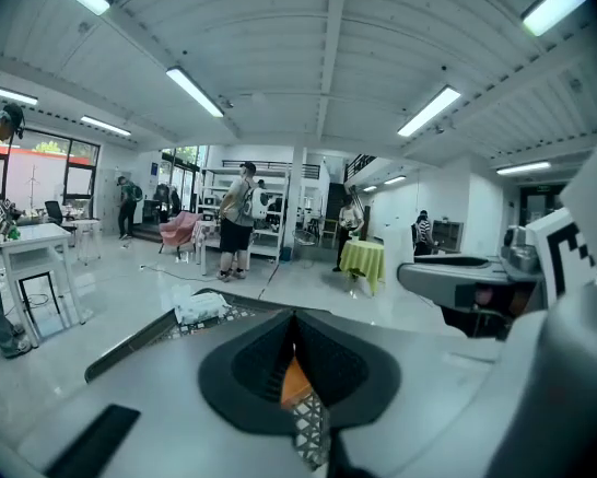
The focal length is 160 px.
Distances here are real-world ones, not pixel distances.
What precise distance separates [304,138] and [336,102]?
1383mm

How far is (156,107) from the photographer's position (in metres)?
1.96

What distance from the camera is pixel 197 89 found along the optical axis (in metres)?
1.37

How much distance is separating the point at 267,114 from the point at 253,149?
8.611ft

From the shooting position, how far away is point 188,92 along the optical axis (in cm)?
139.0

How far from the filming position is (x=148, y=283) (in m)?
1.64

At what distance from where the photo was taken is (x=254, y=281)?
2.37 m

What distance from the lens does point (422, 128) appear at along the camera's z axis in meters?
2.20

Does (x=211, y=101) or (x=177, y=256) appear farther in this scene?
(x=177, y=256)

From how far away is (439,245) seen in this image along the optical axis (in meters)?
3.20

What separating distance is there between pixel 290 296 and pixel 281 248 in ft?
5.45

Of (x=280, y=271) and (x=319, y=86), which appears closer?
(x=319, y=86)

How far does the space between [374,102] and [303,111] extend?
1202mm

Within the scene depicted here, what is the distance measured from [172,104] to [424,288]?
3930 mm

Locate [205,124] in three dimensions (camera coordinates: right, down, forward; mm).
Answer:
(-2076, -2558, 2865)

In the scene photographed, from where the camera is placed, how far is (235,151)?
4905mm

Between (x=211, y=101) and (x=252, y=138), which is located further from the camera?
(x=252, y=138)

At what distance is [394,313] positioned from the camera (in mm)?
1929

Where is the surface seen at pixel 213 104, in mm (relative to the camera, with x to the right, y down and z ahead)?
(-1208, -1934, 1767)

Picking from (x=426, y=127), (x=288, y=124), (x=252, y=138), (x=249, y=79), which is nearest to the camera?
(x=249, y=79)

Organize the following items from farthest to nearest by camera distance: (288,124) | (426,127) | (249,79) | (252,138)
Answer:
(252,138), (288,124), (426,127), (249,79)

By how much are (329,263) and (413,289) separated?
12.163 ft

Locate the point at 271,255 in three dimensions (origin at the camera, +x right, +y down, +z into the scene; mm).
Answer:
(-547, 341, 3346)
